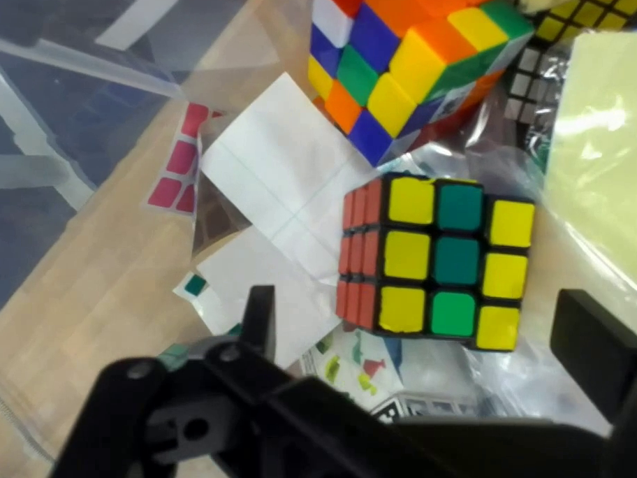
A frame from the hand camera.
front-most of point column 135, row 158, point column 496, row 261 = point column 496, row 261
depth reading for point column 574, row 84 (inches) = 6.9
range point column 574, row 84 to point column 496, row 261 (inches) = 2.6
